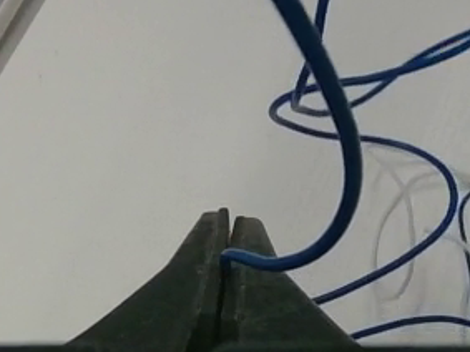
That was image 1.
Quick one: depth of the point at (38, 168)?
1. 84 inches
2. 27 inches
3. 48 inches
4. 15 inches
4.
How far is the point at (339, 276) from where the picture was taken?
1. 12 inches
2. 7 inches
1.
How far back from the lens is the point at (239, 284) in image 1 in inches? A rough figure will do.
4 inches
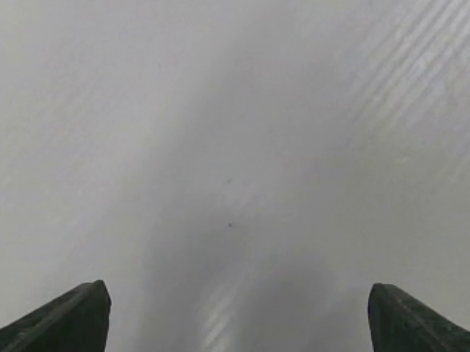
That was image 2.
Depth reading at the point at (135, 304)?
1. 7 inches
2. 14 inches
1.
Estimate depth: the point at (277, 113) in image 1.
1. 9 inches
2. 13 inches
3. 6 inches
2.
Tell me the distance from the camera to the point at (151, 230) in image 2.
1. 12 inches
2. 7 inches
2.
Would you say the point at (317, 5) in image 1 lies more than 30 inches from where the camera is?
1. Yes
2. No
2.
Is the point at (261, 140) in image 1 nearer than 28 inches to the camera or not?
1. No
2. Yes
2.
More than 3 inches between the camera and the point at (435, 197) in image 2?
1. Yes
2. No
1.
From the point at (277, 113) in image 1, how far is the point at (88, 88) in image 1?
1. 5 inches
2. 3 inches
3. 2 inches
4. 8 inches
1.
